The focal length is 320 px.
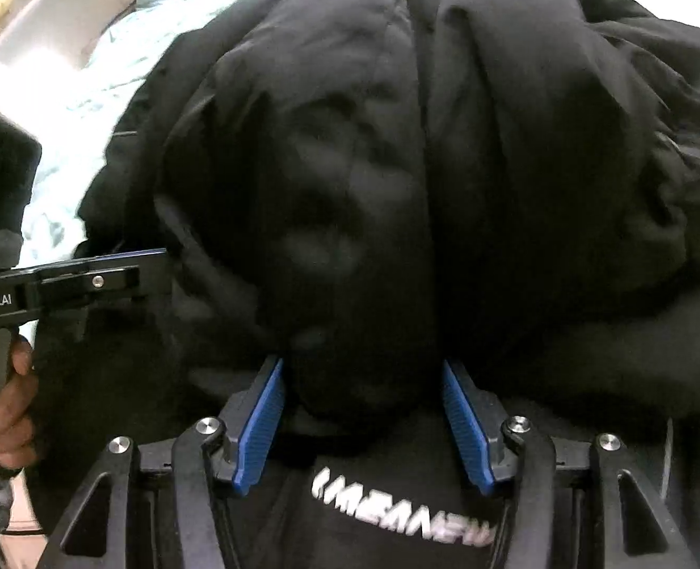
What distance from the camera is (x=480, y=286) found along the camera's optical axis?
0.323ft

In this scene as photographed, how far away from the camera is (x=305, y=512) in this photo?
0.093m

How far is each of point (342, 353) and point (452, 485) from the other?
6.2 cm

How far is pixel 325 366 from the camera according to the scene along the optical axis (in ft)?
0.336

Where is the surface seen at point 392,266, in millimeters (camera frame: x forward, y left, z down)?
(90, -12, -5)

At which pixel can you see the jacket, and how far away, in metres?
(473, 166), 0.085 metres

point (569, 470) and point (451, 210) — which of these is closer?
point (569, 470)

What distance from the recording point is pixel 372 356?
0.329 feet

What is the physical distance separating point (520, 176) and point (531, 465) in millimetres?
79

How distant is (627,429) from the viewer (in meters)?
0.078

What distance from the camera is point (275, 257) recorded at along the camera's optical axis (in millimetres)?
97

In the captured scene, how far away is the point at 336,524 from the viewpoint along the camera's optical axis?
0.290 ft

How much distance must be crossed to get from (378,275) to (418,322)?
0.021 m

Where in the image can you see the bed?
(105,65)

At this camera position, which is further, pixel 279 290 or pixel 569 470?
pixel 279 290

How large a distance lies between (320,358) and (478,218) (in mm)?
66

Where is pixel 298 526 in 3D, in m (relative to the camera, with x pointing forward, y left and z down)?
(0.088, 0.019, 0.084)

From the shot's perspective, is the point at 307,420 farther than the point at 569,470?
Yes

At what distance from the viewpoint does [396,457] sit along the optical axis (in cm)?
10.5
